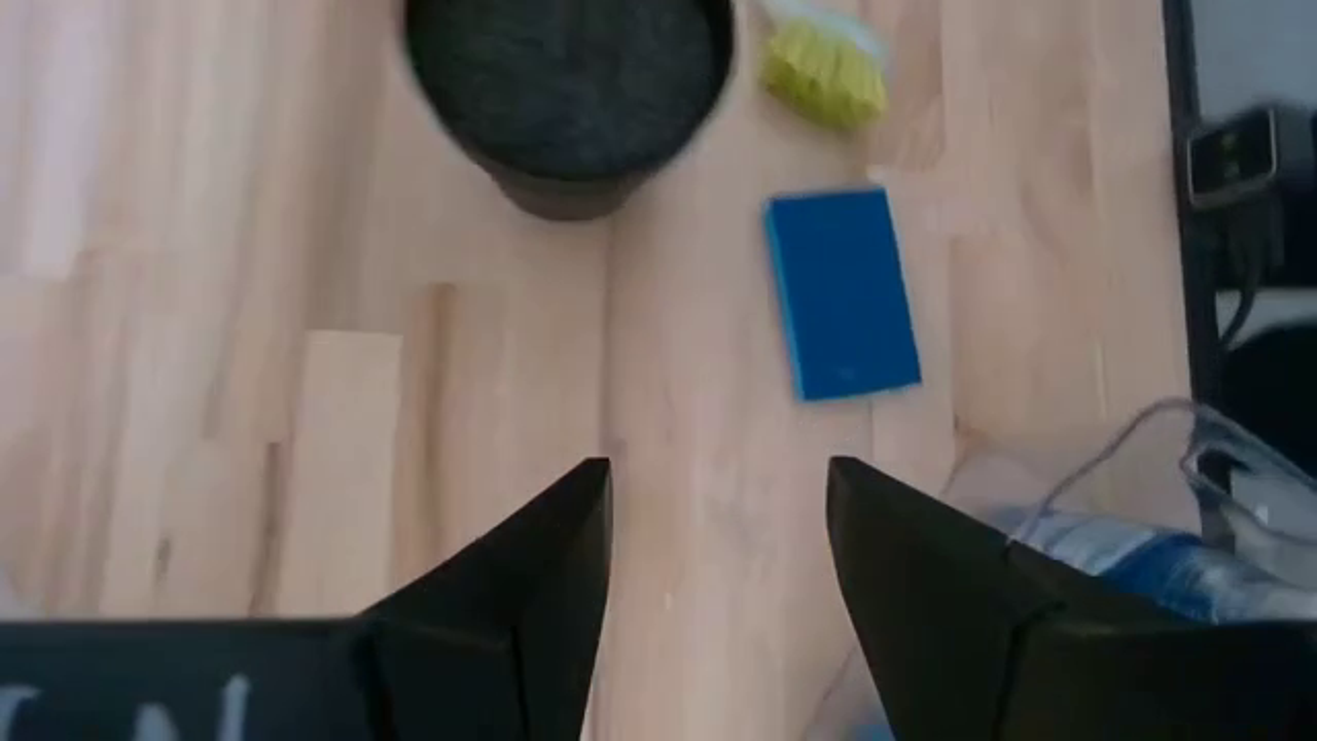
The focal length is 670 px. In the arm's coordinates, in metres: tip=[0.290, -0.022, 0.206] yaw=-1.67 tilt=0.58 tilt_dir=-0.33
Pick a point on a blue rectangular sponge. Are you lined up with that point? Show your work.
Blue rectangular sponge: pixel (848, 328)
Spot straight below the gripper: (621, 514)
Error right in the picture: about 0.112 m
Error up in the picture: about 0.090 m
Picture right, in the arm's axes = (cos(yaw), sin(yaw)) = (cos(-1.67), sin(-1.67)) = (-0.099, -0.995)
Picture up, in the arm's axes = (-sin(yaw), cos(yaw)) = (0.995, -0.099)
Move = error right * picture right + error up * picture up = 0.112 * (-0.099, -0.995) + 0.090 * (0.995, -0.099) = (0.078, -0.120) m
New position = tip + move = (0.290, -0.022) + (0.078, -0.120) = (0.368, -0.142) m
Length of the move = sqrt(0.078^2 + (-0.120)^2) = 0.143 m
Lined up (within 0.02 m)? 0.143 >= 0.02, so no
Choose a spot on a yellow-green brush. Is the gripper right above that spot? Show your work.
Yellow-green brush: pixel (826, 58)
Spot straight below the gripper: (621, 514)
Error right in the picture: about 0.096 m
Error up in the picture: about 0.221 m
Picture right, in the arm's axes = (cos(yaw), sin(yaw)) = (cos(-1.67), sin(-1.67)) = (-0.099, -0.995)
Picture up, in the arm's axes = (-sin(yaw), cos(yaw)) = (0.995, -0.099)
Move = error right * picture right + error up * picture up = 0.096 * (-0.099, -0.995) + 0.221 * (0.995, -0.099) = (0.210, -0.117) m
New position = tip + move = (0.290, -0.022) + (0.210, -0.117) = (0.500, -0.139) m
Length of the move = sqrt(0.210^2 + (-0.117)^2) = 0.240 m
Lined up (within 0.02 m)? 0.240 >= 0.02, so no
